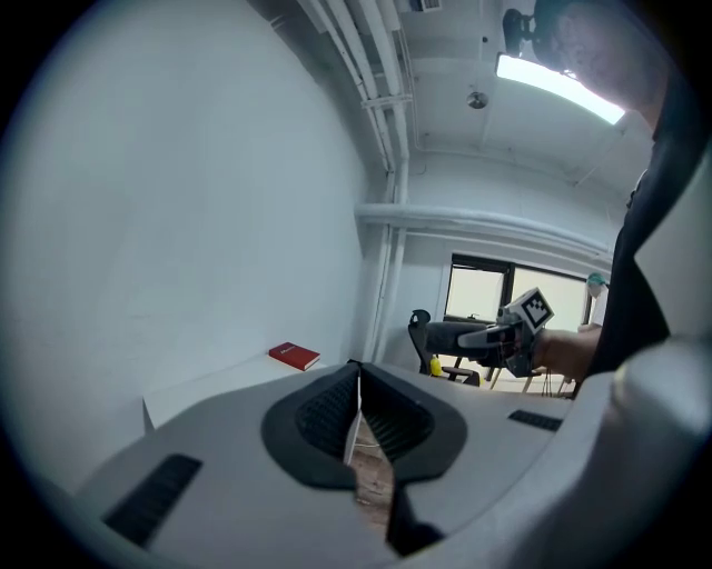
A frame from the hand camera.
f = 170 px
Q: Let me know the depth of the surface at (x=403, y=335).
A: about 6.4 feet
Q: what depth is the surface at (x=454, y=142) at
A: about 5.2 feet
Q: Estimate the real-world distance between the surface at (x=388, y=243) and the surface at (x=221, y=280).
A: about 5.4 feet
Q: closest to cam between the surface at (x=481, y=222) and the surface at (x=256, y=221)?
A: the surface at (x=256, y=221)
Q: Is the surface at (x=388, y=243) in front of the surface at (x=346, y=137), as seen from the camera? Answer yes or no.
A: no
